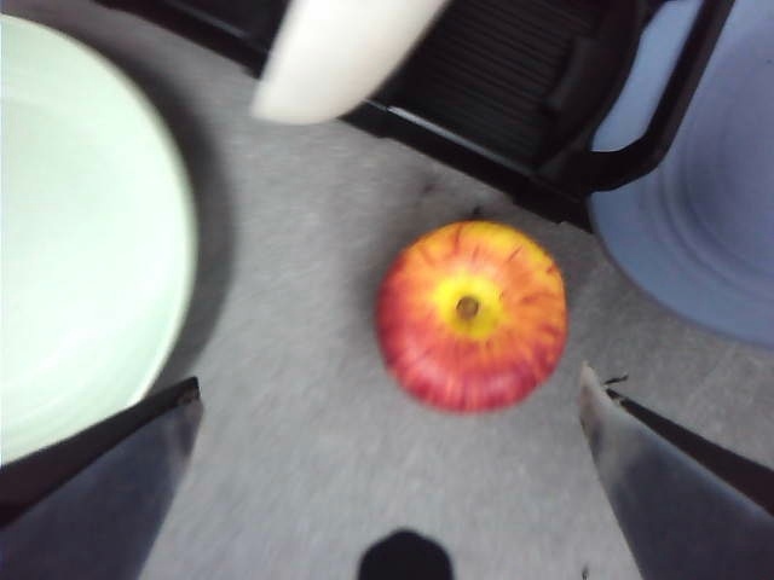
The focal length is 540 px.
Q1. Please tell me how far I should go up or down in the tool frame to center on the green plate seen at 73,230. (in inches)
A1. The green plate seen at 73,230 is 0.4 inches up.

Q2. How far must the end effector move forward until its tips are level with the green plate seen at 73,230, in inches?
A2. About 4.6 inches.

Q3. Determine how far the end effector tips are from the apple seen at 473,315. (in inches)
A3. About 2.4 inches.

Q4. left or right of the gripper, the green plate seen at 73,230?
A4. Easy: left.

